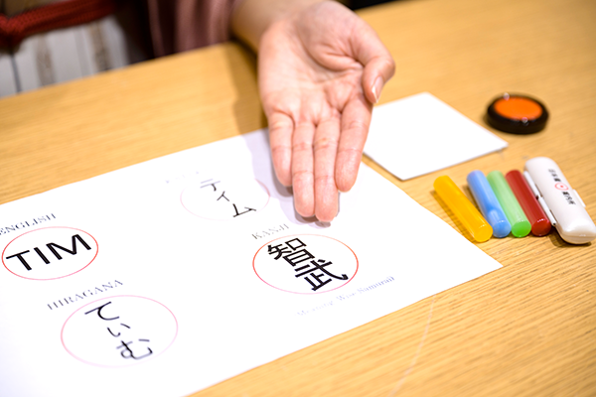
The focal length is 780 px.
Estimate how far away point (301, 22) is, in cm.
60.8
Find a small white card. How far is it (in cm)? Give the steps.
Pixel: (425, 137)
Edges: (369, 135), (506, 142)
Size in the image = sqrt((506 - 369)^2 + (142 - 135)^2) = 137 px
Actual size: about 10.1 cm
Distance from the camera = focal length * actual size / size in the image = 780 * 10.1 / 137 = 57.5 cm
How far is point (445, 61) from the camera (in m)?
0.67
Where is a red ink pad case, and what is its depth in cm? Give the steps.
Pixel: (517, 114)
Edges: (487, 111), (547, 117)
Size in the image = sqrt((547 - 487)^2 + (117 - 111)^2) = 60 px
Actual size: about 4.6 cm
Distance from the camera = focal length * actual size / size in the image = 780 * 4.6 / 60 = 59.8 cm
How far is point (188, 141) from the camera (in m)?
0.56
